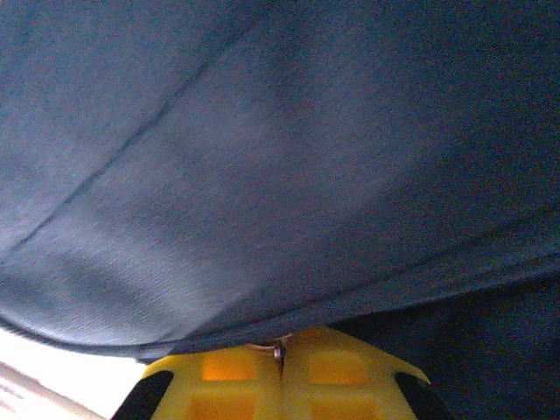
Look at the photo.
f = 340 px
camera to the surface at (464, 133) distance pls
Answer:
5.2 centimeters
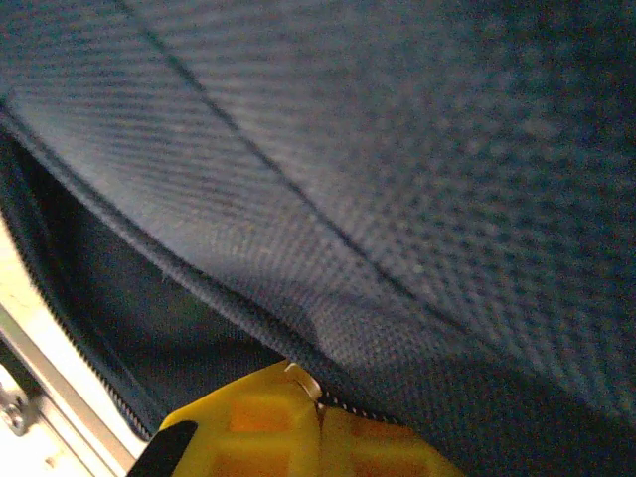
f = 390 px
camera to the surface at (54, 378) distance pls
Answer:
26.4 centimeters
